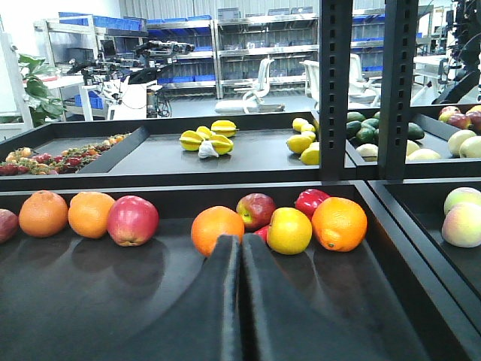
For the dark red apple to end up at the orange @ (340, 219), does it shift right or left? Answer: right
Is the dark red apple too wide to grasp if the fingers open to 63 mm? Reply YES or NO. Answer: YES
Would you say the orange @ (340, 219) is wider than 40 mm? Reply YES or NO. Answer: YES
